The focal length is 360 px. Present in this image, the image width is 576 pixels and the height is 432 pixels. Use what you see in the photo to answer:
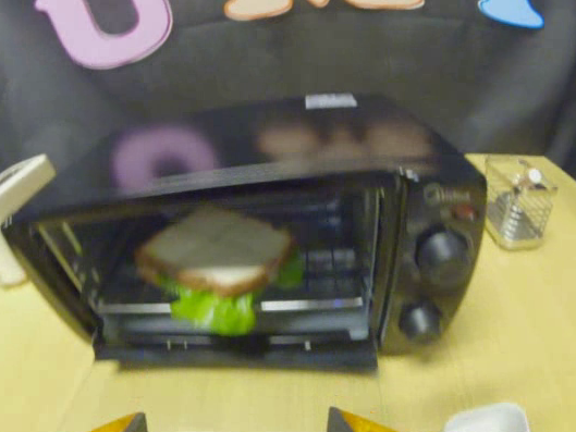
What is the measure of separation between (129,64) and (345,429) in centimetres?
74.5

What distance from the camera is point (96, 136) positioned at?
0.696m

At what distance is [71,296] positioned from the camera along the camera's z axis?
0.835ft

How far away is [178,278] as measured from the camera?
0.262m

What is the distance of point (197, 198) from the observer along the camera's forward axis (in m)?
0.193

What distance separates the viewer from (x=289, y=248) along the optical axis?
277 mm

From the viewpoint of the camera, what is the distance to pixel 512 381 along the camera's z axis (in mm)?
236

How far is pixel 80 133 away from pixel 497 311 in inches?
32.94

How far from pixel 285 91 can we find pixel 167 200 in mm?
521

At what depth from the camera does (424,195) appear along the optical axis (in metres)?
0.186

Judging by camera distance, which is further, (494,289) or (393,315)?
(494,289)

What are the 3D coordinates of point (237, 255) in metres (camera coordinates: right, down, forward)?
(-0.038, 0.034, 0.269)

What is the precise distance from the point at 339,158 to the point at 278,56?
0.498 m

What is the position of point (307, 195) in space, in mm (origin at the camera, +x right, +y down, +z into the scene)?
(11, -13, 191)

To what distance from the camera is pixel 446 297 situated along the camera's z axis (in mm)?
227

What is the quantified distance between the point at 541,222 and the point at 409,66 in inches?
15.39

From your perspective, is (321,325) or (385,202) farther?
(321,325)

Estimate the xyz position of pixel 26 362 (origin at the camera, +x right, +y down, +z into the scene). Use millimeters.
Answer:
(-309, 187, 304)

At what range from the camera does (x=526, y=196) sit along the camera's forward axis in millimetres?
377

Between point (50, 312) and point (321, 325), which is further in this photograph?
point (50, 312)

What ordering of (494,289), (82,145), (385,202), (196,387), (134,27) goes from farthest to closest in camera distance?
(82,145) → (134,27) → (494,289) → (196,387) → (385,202)

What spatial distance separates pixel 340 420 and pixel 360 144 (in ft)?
0.582

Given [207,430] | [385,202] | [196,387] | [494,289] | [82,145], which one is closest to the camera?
[385,202]
